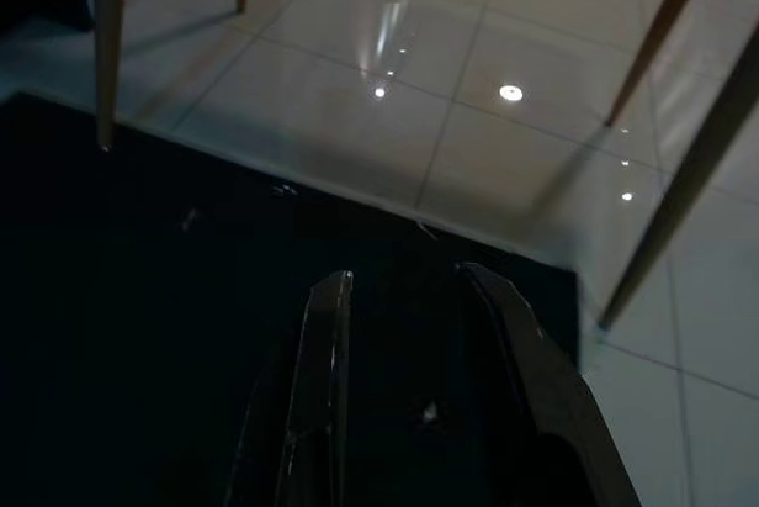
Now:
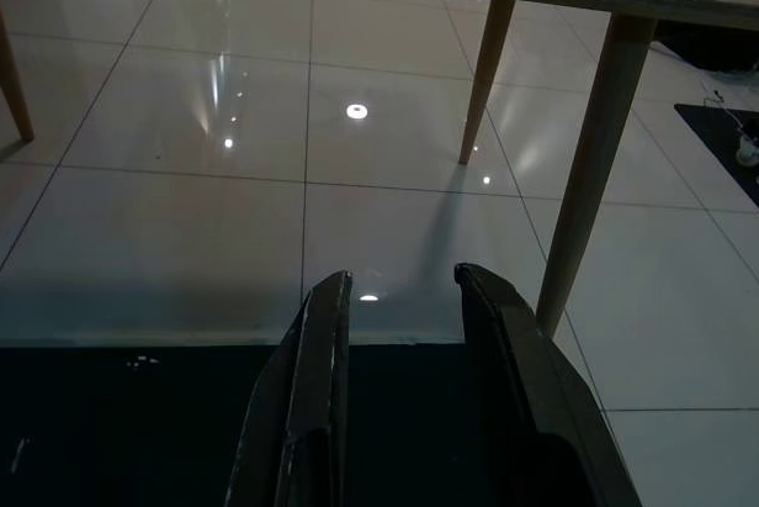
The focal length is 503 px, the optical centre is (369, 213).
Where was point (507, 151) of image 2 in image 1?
[658, 127]
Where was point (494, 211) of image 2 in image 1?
[626, 174]
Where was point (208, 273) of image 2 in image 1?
[353, 145]
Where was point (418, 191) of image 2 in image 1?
[555, 136]
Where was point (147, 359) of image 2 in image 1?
[289, 189]
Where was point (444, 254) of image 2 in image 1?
[562, 194]
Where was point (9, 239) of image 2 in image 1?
[211, 78]
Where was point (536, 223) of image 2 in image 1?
hidden
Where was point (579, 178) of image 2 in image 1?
[723, 100]
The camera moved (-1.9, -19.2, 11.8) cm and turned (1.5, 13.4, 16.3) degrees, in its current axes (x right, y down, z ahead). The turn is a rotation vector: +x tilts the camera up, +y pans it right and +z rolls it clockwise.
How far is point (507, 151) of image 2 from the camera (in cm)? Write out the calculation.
Same point in image 1: (658, 127)
Lens distortion: small
With the camera's turn undone = (658, 127) rotated by (-1.5, -13.4, -16.3) degrees = (489, 93)
Shift in y = 93 - 151 = -58 px
Pixels from centre = 93 - 213 = -120 px
Depth = (focal length * move down - pixels from centre * move ahead) / shift = (503 * (-19.2) - (-120) * 11.8) / (-58) = (-9657.6 - (-1416)) / (-58) = -8241.6 / (-58) = 142.1 cm
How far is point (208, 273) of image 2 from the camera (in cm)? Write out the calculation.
Same point in image 1: (353, 145)
Lens distortion: small
With the camera's turn undone = (353, 145) rotated by (-1.5, -13.4, -16.3) degrees = (216, 180)
Shift in y = 180 - 273 = -93 px
Pixels from centre = 180 - 213 = -33 px
Depth = (focal length * move down - pixels from centre * move ahead) / shift = (503 * (-19.2) - (-33) * 11.8) / (-93) = (-9657.6 - (-389.4)) / (-93) = -9268.2 / (-93) = 99.7 cm
